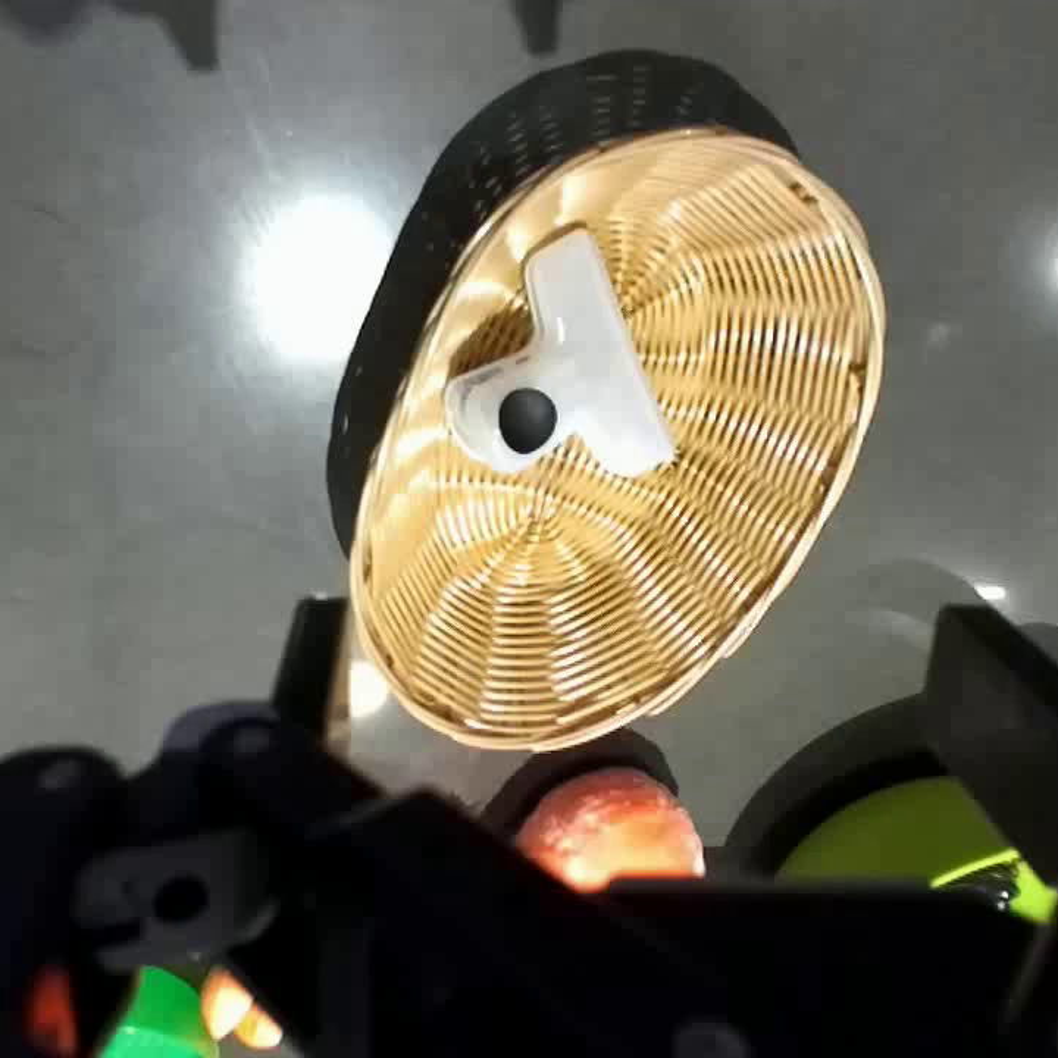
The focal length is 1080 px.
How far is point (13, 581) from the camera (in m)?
0.402
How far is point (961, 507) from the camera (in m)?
0.461
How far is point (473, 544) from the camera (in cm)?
43.0
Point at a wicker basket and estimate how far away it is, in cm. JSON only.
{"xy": [566, 582], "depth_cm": 44.1}
